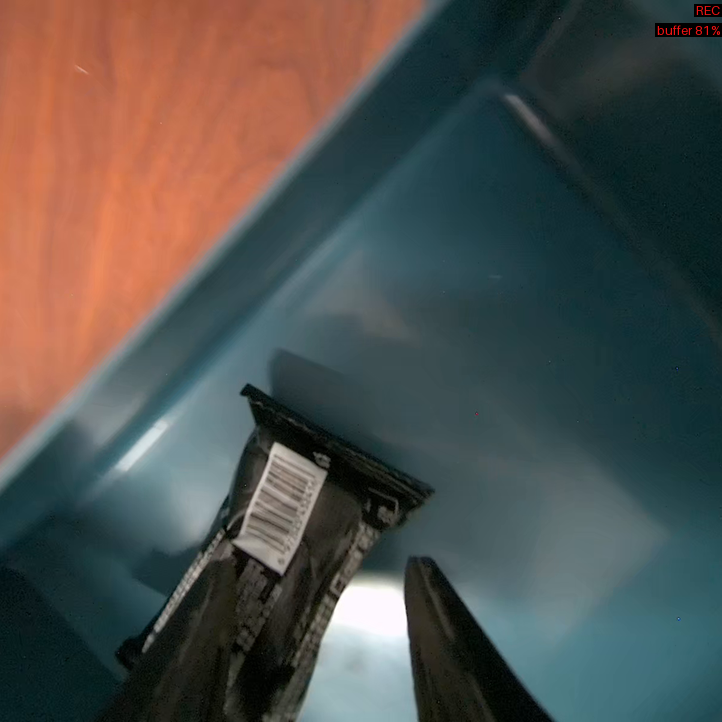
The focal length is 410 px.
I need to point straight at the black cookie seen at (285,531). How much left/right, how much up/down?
Left by 11 millimetres, then up by 12 millimetres.
